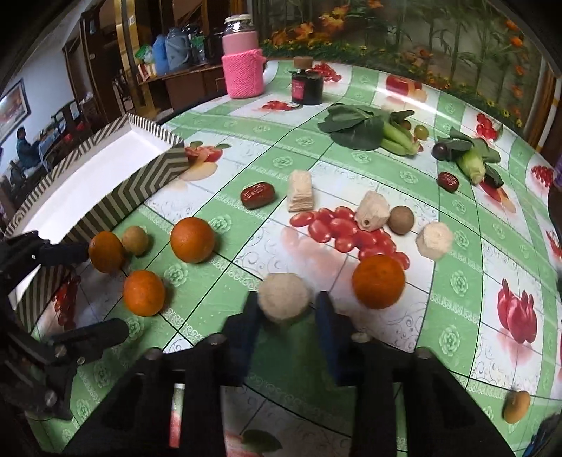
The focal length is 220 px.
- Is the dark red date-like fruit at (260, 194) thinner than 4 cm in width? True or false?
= True.
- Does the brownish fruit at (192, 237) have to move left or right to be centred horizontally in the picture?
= right
